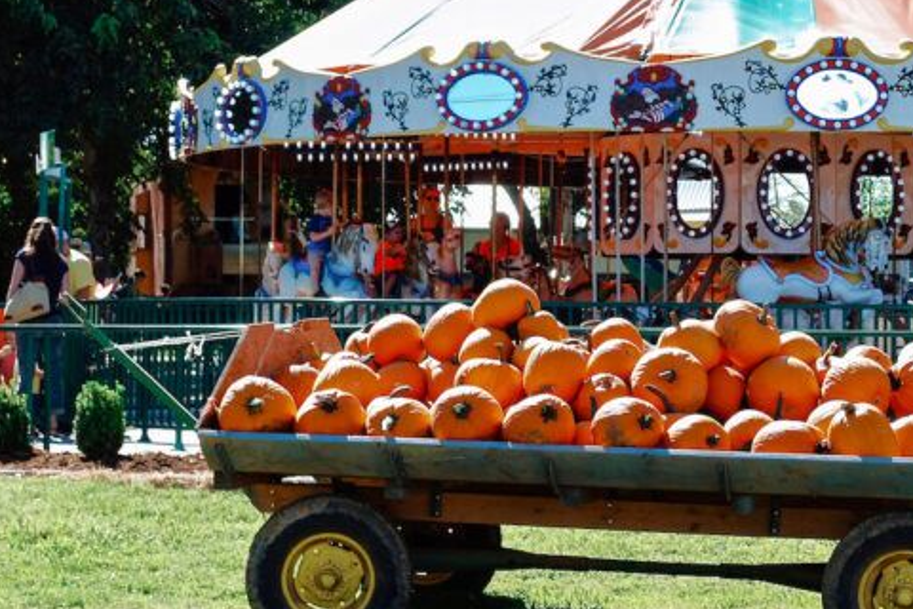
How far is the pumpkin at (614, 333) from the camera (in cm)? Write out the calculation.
Edges: (589, 343), (647, 344)
Real size ≈ 27.5 cm
Size in pixels = √((647 - 589)² + (344 - 343)²) = 58 px
Focal length ≈ 1940 px
Depth = focal length × real size / size in pixels = 1940 × 27.5 / 58 = 919.8 cm
